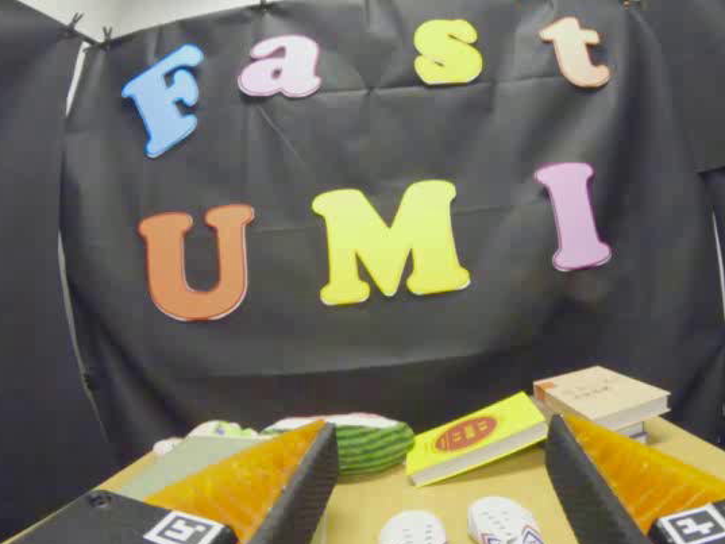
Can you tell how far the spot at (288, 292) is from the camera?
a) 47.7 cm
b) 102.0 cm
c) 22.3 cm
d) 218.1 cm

b) 102.0 cm

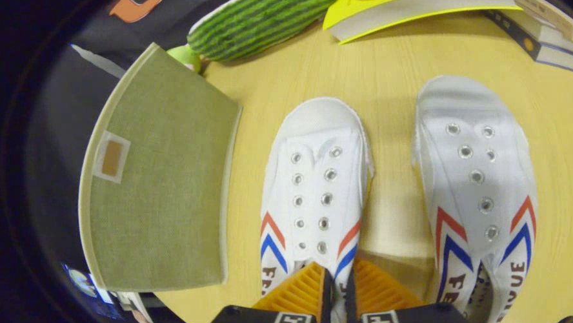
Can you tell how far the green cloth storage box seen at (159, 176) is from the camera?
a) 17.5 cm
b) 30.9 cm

a) 17.5 cm

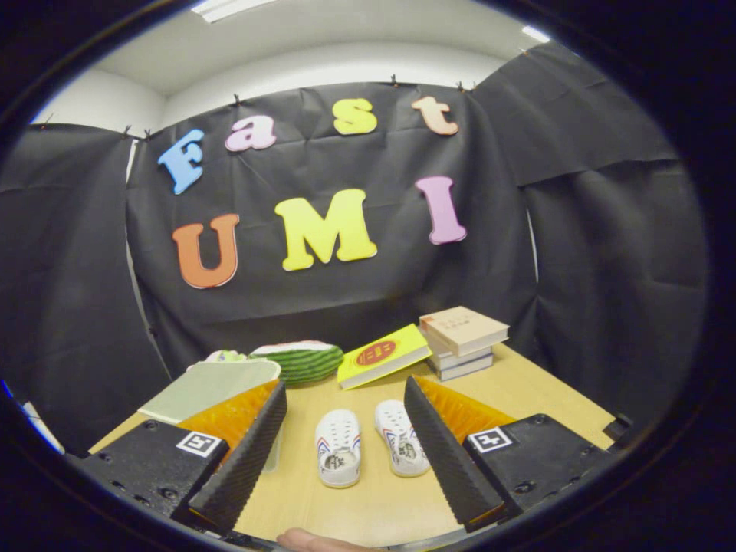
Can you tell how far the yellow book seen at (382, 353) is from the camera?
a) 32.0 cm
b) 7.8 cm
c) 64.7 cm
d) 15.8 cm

c) 64.7 cm

